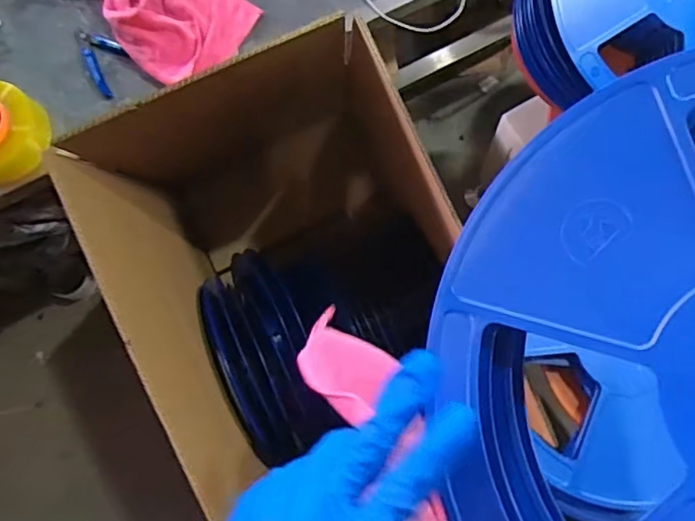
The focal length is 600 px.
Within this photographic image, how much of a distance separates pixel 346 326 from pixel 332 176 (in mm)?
380

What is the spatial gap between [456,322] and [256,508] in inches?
5.32

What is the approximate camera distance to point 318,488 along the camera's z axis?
11.52 inches

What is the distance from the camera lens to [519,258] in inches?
12.48

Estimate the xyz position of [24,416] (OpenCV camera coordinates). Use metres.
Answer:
(-0.663, 0.319, 1.333)

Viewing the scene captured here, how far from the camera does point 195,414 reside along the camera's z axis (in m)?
0.77

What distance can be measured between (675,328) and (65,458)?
132.7cm

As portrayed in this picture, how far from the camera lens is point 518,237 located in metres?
0.32

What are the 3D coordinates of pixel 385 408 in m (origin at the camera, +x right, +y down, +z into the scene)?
(0.019, 0.069, 0.287)

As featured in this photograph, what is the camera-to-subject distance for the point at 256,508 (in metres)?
0.31

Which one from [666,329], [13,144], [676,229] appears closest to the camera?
[666,329]

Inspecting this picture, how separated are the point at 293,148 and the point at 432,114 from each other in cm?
34.6

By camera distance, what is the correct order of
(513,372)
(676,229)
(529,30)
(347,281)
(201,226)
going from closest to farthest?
1. (676,229)
2. (513,372)
3. (529,30)
4. (347,281)
5. (201,226)

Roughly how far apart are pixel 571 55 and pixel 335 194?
639 mm

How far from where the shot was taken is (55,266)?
119.9cm

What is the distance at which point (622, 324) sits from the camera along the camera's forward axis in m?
0.31

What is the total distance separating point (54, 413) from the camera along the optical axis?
1359mm

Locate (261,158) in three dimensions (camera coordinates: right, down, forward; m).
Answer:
(-0.176, -0.213, 1.250)

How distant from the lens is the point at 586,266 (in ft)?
1.01

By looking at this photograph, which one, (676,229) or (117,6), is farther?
(117,6)

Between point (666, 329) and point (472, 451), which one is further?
point (472, 451)

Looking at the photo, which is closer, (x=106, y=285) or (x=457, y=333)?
(x=457, y=333)
